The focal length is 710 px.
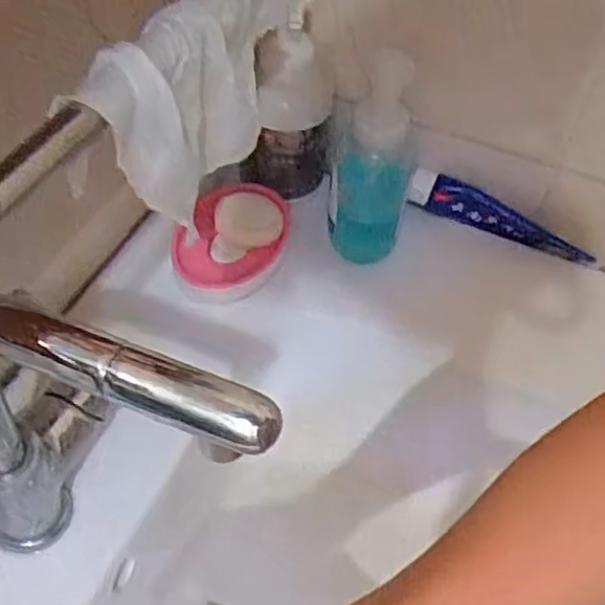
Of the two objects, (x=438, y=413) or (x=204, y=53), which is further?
(x=438, y=413)

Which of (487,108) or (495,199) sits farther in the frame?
(495,199)

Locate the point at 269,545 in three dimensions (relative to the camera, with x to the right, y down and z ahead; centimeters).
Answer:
(-2.8, 20.8, 61.1)

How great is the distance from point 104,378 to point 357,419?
0.365 m

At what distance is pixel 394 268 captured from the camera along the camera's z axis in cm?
62.8

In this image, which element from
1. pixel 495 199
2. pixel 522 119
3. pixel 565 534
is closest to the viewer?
pixel 565 534

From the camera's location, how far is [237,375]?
23.57 inches

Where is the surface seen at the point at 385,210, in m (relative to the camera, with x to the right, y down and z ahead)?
(0.070, -0.077, 0.598)

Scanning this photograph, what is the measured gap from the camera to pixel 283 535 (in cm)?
61.2

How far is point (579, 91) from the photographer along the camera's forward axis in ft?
1.766

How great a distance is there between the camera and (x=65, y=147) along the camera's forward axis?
12.05 inches

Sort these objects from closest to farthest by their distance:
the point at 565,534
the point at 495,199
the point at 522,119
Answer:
the point at 565,534 < the point at 522,119 < the point at 495,199

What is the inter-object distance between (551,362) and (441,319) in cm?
9.8

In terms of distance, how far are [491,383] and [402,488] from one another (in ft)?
0.393

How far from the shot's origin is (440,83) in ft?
1.932

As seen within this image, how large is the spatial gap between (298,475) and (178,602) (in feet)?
0.455

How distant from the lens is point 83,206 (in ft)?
1.696

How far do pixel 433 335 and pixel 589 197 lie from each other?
18.0 centimetres

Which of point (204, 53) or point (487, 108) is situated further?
point (487, 108)

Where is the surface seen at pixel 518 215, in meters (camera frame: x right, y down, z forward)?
(0.195, -0.079, 0.635)

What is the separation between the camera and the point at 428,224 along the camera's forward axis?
658 mm

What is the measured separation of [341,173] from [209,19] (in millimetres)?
229

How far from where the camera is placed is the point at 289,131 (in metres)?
0.588
